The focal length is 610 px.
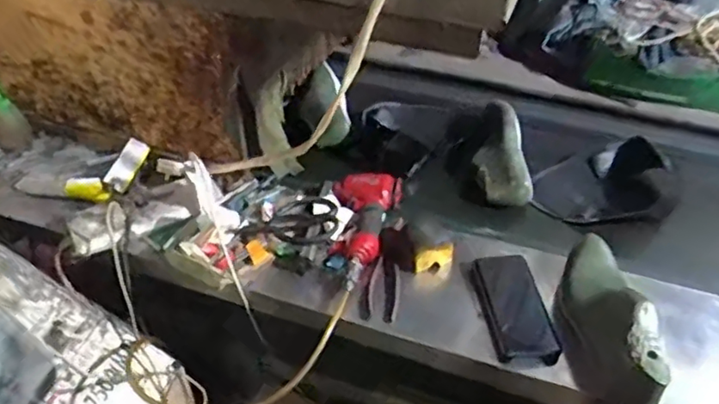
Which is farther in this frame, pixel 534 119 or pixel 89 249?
pixel 534 119

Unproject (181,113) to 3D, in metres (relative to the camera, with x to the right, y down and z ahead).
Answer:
(-0.295, -0.146, 1.013)

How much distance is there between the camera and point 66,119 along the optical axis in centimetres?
110.9

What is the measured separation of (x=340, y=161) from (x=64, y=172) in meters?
0.488

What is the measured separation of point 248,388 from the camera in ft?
4.427

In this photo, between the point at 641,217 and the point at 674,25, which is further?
the point at 674,25

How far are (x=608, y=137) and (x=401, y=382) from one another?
0.669 m

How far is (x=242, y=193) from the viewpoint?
1.019 m

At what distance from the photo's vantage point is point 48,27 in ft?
3.197

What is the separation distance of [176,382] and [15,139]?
530 mm

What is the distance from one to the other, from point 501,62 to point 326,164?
0.436m

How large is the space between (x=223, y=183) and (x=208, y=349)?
17.59 inches

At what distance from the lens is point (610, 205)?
1042 mm

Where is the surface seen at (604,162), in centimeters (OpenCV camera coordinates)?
(43.6, -7.1, 109.3)

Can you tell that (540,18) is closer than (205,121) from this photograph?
No

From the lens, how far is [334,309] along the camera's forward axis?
2.860ft

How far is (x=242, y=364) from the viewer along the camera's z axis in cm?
133.8

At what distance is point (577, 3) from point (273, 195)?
28.29 inches

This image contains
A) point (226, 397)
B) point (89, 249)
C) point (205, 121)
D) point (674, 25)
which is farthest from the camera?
point (226, 397)

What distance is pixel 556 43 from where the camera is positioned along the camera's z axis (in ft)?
4.071

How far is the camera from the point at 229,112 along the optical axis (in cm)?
97.9

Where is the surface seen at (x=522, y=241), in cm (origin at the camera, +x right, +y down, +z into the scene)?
(26.9, 6.6, 101.2)

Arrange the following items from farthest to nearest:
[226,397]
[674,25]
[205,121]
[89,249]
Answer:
[226,397] → [674,25] → [205,121] → [89,249]
